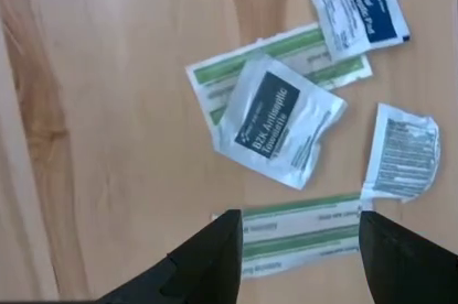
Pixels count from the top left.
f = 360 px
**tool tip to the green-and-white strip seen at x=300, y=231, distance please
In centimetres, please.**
7.7

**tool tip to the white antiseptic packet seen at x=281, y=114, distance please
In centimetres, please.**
7.8

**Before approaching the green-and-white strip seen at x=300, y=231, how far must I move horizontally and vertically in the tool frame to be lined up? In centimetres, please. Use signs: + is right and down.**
(0.4, 3.9)

